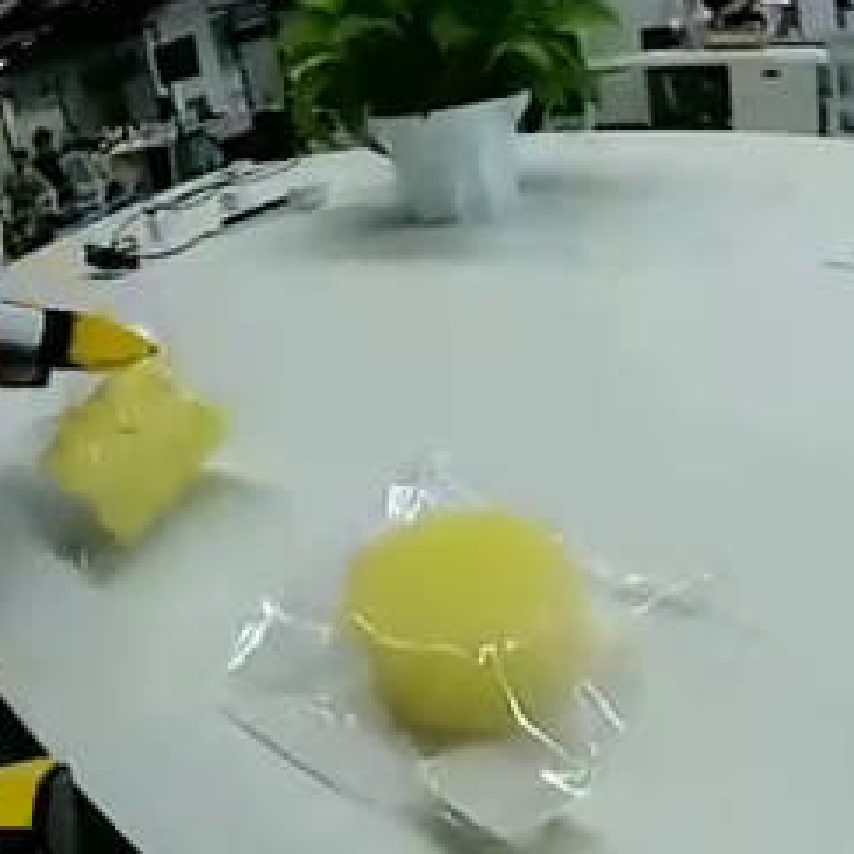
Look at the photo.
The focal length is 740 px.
Q: Image question: is the round yellow silicone block at (463, 603) up or down from the potted plant?
[A] down
[B] up
A: A
Q: The potted plant stays put; to reach it, must the round yellow silicone block at (463, 603) move farther from the camera or closer to it?
[A] farther
[B] closer
A: A
Q: Is the round yellow silicone block at (463, 603) too wide to fit between gripper fingers that open to 20cm?
[A] Yes
[B] No
A: B
